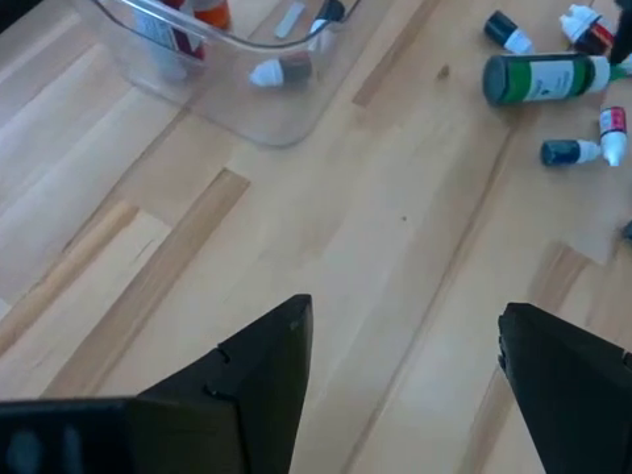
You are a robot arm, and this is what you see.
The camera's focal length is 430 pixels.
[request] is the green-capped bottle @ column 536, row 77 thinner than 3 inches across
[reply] Yes
